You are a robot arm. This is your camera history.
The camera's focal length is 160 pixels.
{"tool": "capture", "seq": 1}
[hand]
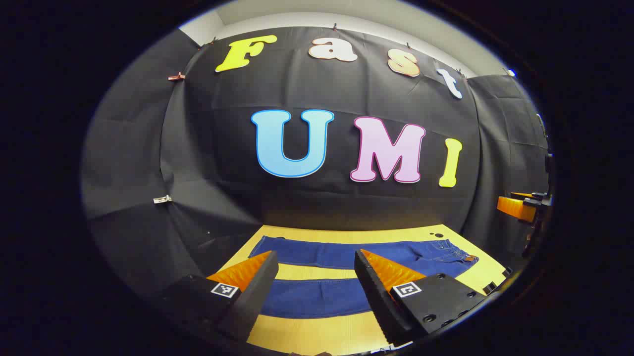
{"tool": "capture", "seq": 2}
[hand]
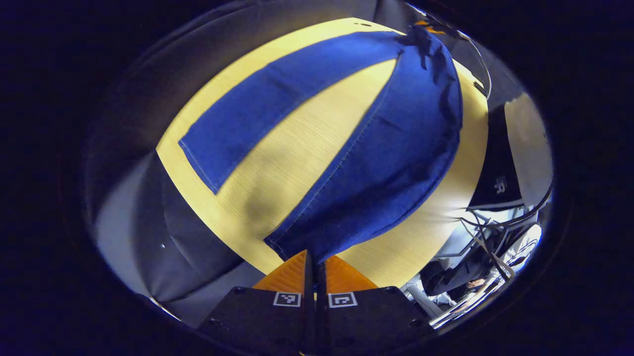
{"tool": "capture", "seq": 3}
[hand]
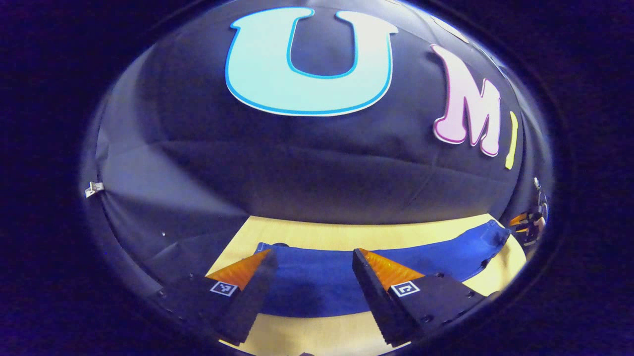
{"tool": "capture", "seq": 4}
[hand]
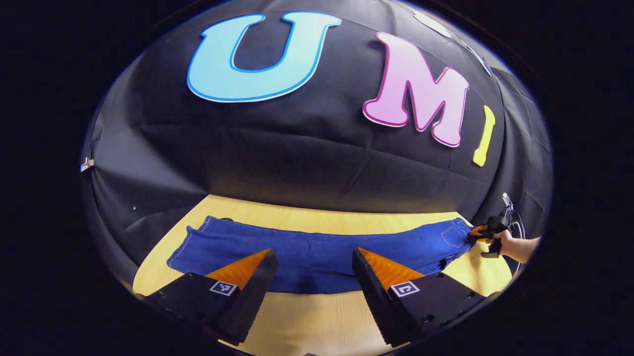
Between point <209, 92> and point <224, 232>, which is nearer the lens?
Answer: The closer one is point <209, 92>.
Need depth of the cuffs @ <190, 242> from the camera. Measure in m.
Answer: Depth: 0.264 m.
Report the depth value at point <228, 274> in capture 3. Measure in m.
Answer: 0.082 m, roughly.
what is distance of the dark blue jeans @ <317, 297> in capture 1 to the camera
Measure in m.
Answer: 0.319 m, roughly.
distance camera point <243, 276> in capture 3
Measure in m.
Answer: Roughly 0.084 m from the viewpoint.
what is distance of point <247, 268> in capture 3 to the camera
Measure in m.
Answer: Point <247, 268> in capture 3 sits about 0.097 m away.
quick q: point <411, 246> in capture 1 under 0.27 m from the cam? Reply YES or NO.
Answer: NO.
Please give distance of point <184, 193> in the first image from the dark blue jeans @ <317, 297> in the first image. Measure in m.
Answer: Around 0.718 m.
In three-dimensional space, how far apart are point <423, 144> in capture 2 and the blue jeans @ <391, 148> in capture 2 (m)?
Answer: approx 0.065 m
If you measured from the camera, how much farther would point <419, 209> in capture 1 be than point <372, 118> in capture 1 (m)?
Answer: That's about 0.157 m.
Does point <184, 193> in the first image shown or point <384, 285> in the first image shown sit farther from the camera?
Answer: Point <184, 193> in the first image shown is farther.
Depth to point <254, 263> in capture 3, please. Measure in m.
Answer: Roughly 0.106 m.
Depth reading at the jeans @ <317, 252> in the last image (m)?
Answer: Looks like 0.351 m.
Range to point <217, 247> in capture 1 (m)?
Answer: About 0.593 m from the camera.
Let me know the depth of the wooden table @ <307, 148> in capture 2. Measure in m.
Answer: That's 0.238 m.
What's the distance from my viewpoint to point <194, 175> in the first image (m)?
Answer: It's roughly 0.581 m from the lens.
